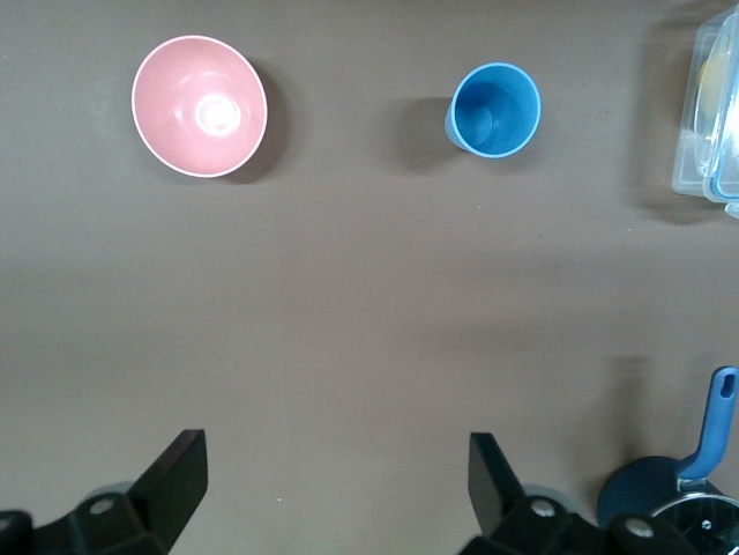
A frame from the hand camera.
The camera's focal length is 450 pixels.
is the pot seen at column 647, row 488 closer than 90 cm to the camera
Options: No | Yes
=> Yes
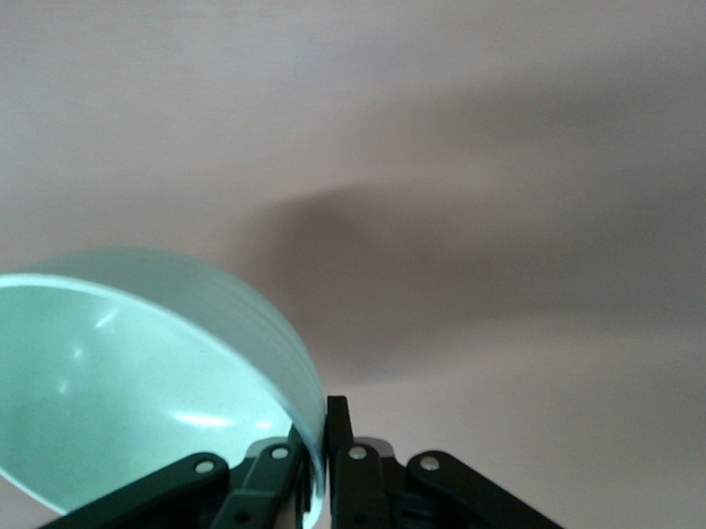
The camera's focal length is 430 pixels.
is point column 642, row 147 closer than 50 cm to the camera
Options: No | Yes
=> Yes
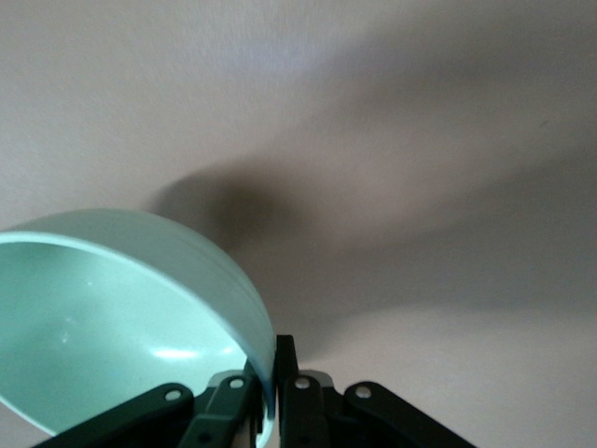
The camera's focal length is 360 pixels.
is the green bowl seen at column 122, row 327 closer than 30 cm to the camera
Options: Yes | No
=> Yes
